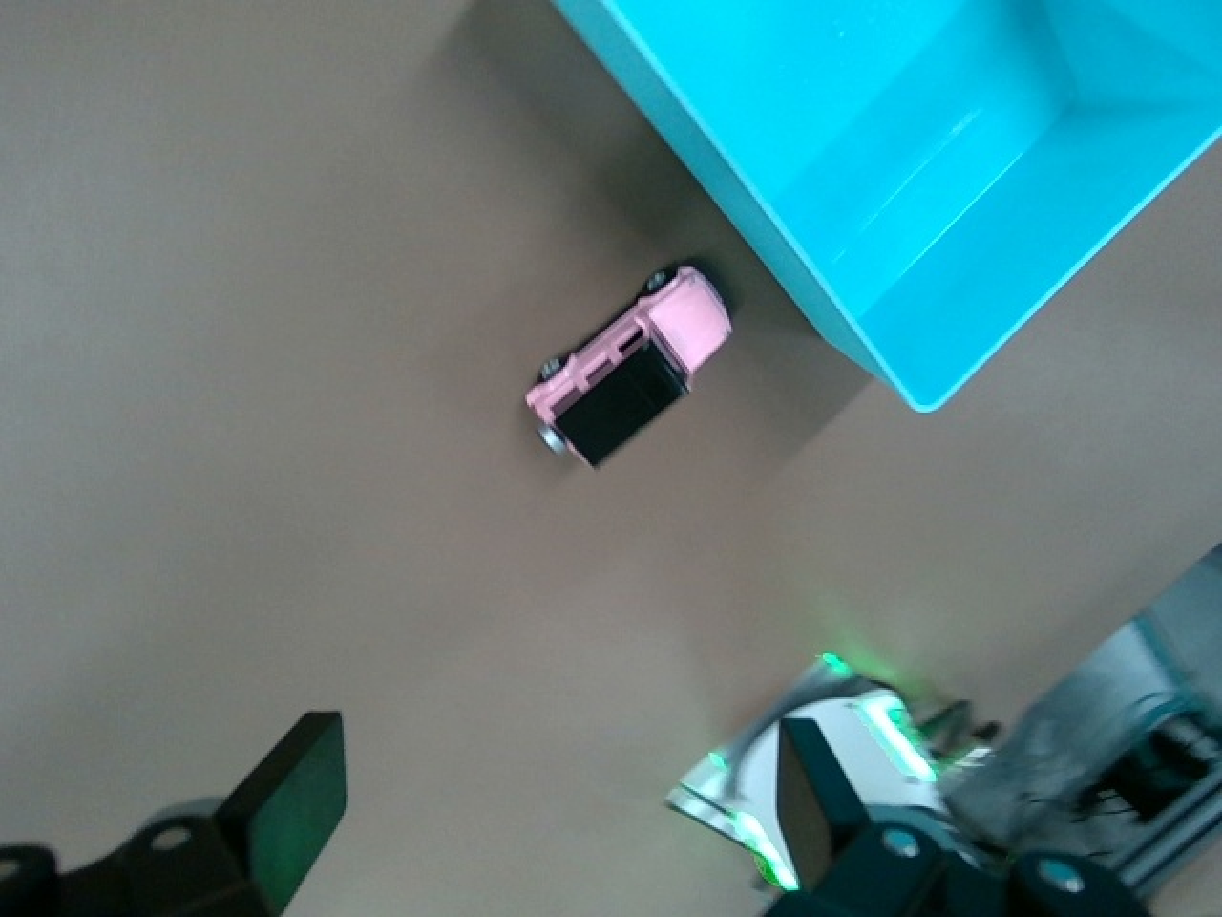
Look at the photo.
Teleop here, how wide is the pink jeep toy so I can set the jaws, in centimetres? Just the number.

5.9

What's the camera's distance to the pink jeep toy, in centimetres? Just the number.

41.7

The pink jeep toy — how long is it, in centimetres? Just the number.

13.1

